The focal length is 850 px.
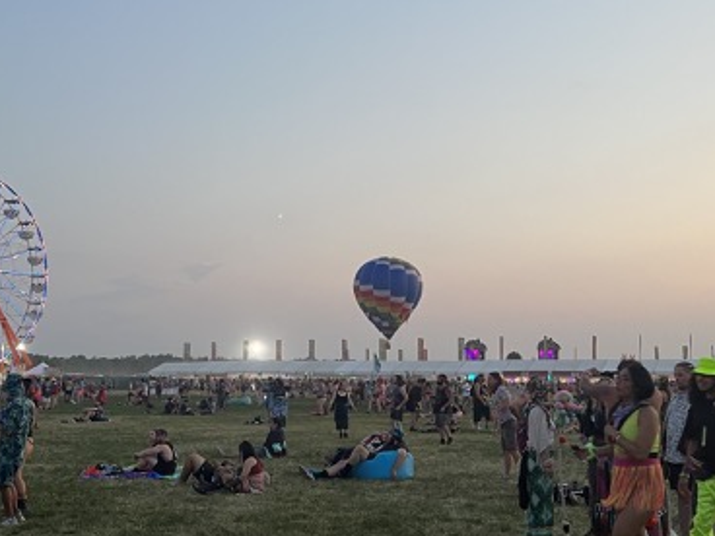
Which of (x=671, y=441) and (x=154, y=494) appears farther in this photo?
(x=154, y=494)

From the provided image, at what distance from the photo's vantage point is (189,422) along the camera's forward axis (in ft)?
100

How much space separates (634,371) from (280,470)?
983 centimetres

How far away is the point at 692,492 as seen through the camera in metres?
9.49

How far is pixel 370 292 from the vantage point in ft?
174

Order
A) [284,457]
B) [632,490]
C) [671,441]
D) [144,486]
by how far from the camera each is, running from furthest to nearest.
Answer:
[284,457] > [144,486] > [671,441] > [632,490]

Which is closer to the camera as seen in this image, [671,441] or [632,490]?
[632,490]

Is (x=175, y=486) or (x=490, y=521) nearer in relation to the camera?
(x=490, y=521)

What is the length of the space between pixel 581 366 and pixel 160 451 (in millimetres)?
70654

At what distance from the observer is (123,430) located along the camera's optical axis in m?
25.7

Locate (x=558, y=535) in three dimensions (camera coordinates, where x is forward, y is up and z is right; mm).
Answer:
(10086, -3110, 2310)

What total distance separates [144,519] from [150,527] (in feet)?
1.77

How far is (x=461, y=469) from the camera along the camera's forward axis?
16.4m

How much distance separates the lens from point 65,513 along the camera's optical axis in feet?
35.0

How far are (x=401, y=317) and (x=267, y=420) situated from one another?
24.1 metres

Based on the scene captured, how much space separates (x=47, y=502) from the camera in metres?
11.6

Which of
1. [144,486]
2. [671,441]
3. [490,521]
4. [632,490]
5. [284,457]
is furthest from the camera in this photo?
[284,457]

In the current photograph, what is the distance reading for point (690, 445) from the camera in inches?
308

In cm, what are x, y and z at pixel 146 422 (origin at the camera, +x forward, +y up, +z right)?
(2969, -556, -756)

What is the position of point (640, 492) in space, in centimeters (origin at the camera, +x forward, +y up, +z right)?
(675, -173, 215)

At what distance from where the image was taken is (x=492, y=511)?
11538 mm

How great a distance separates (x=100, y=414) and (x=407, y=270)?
26.5 meters

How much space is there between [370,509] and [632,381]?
5.40 meters
